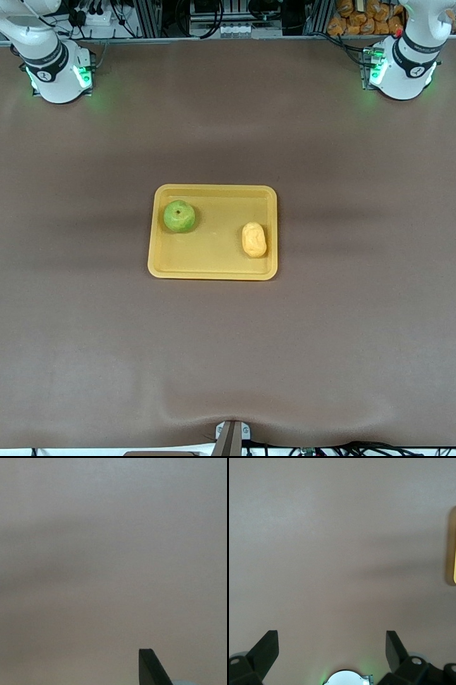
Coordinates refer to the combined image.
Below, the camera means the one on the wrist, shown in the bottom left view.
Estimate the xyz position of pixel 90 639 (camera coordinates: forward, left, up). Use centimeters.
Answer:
(69.0, 5.8, -16.8)

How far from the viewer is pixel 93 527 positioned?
606mm

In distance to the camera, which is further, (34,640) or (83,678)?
(83,678)

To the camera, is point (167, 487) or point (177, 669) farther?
point (177, 669)

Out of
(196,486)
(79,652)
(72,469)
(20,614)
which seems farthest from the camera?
(79,652)

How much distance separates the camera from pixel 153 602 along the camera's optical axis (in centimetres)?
67.7

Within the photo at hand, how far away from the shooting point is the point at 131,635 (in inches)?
27.47

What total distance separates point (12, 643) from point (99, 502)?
1.333 feet

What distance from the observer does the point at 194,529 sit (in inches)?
24.89

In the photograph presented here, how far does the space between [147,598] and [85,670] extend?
0.817 ft

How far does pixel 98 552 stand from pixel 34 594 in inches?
7.15

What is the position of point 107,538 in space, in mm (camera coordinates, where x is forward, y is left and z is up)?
(617, 14, 75)

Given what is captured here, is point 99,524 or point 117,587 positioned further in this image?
point 117,587

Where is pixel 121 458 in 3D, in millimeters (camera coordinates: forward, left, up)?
(568, -16, 238)

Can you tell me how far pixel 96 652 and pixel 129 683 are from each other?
127 mm

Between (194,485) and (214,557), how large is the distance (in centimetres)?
17.3

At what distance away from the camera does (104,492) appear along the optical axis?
0.586 meters

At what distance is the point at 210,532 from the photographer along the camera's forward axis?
63.9cm

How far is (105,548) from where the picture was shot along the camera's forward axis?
624 millimetres

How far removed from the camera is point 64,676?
715 millimetres

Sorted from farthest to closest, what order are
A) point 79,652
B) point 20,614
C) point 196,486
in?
1. point 79,652
2. point 20,614
3. point 196,486

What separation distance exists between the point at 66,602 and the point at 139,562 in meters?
0.197

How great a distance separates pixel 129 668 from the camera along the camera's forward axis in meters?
0.727
